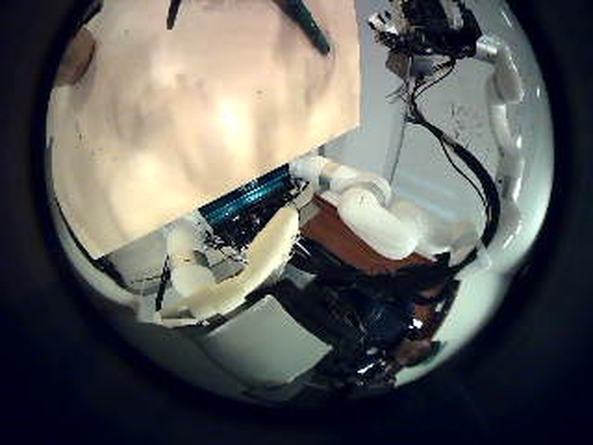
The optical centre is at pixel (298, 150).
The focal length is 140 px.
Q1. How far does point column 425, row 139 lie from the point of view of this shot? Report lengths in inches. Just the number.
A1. 30.4

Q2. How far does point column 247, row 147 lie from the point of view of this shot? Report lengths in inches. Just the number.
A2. 12.8

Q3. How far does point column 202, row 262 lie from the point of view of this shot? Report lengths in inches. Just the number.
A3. 7.7

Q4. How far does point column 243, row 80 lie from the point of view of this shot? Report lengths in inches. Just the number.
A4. 10.7

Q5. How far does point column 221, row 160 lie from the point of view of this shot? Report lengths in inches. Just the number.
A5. 11.4

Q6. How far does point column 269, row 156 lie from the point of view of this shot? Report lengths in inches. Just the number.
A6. 14.8

